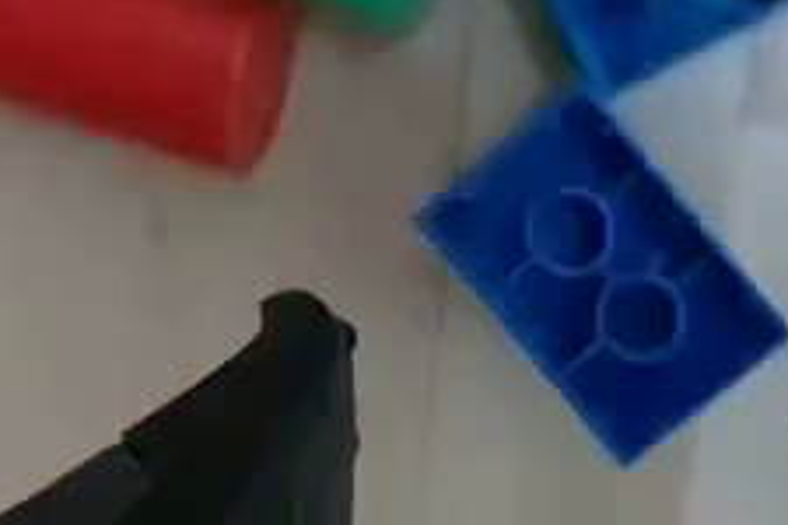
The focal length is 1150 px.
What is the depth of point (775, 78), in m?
0.18
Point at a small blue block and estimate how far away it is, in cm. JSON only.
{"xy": [597, 271], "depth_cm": 16.4}
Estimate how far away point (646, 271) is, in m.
0.16
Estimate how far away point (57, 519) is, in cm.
6.5
